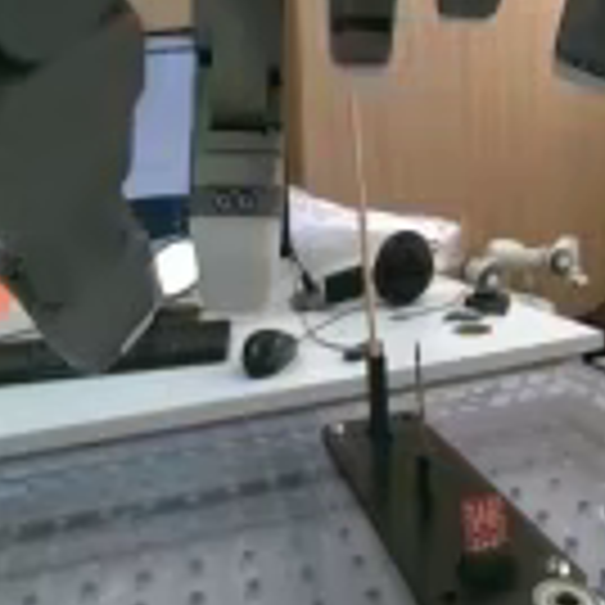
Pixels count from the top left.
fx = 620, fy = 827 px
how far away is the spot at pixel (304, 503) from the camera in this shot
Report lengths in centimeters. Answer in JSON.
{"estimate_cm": 35.1}
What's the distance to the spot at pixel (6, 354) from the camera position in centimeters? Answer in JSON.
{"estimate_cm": 93.2}
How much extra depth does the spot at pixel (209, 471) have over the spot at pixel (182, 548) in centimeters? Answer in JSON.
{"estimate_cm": 7.6}
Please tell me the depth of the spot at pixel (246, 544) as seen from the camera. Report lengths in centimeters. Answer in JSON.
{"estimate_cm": 31.8}
